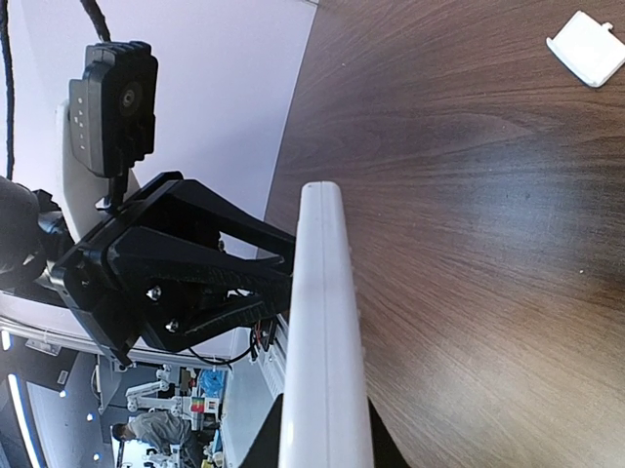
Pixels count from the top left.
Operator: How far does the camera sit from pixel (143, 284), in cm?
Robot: 12.7
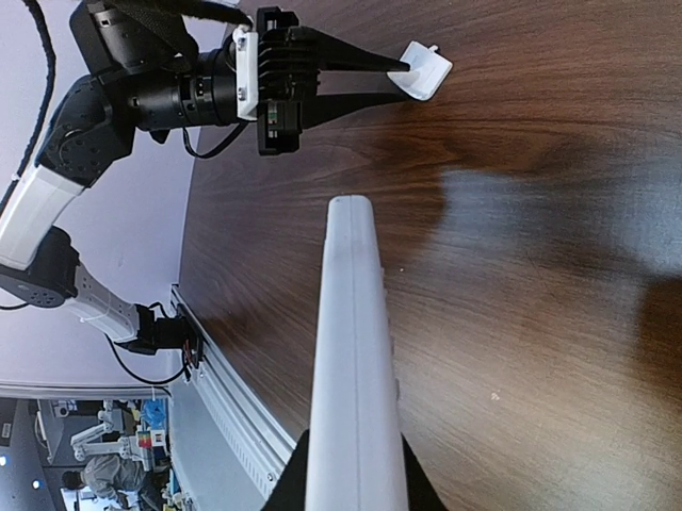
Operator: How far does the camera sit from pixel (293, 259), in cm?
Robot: 35.4
